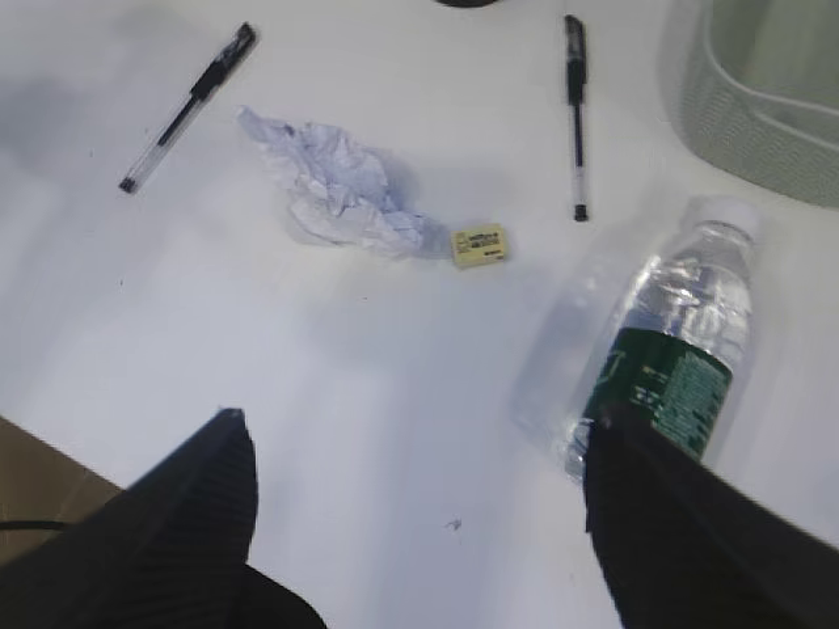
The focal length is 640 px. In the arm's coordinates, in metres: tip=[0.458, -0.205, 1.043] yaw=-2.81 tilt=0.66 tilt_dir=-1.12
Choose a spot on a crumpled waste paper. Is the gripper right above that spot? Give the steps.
Crumpled waste paper: pixel (341, 189)
Where the gripper would land: (450, 436)
Offset right in the picture ~ -0.058 m
Offset up in the picture ~ 0.136 m
Picture right, in the arm's axes = (cos(yaw), sin(yaw)) = (cos(-2.81), sin(-2.81)) = (-0.946, -0.326)
Picture up, in the arm's axes = (-sin(yaw), cos(yaw)) = (0.326, -0.946)
Move = offset right * picture right + offset up * picture up = -0.058 * (-0.946, -0.326) + 0.136 * (0.326, -0.946) = (0.099, -0.110) m
Goal = tip + move = (0.458, -0.205) + (0.099, -0.110) = (0.557, -0.315) m
Length of the move = sqrt(0.099**2 + (-0.110)**2) = 0.148 m
Lined up (within 0.02 m)? 0.148 >= 0.02, so no
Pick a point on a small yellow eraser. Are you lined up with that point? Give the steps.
Small yellow eraser: pixel (480, 245)
Where the gripper would land: (450, 436)
Offset right in the picture ~ 0.020 m
Offset up in the picture ~ 0.114 m
Picture right, in the arm's axes = (cos(yaw), sin(yaw)) = (cos(-2.81), sin(-2.81)) = (-0.946, -0.326)
Picture up, in the arm's axes = (-sin(yaw), cos(yaw)) = (0.326, -0.946)
Move = offset right * picture right + offset up * picture up = 0.020 * (-0.946, -0.326) + 0.114 * (0.326, -0.946) = (0.018, -0.114) m
Goal = tip + move = (0.458, -0.205) + (0.018, -0.114) = (0.476, -0.319) m
Length of the move = sqrt(0.018**2 + (-0.114)**2) = 0.115 m
Lined up (within 0.02 m)? 0.115 >= 0.02, so no
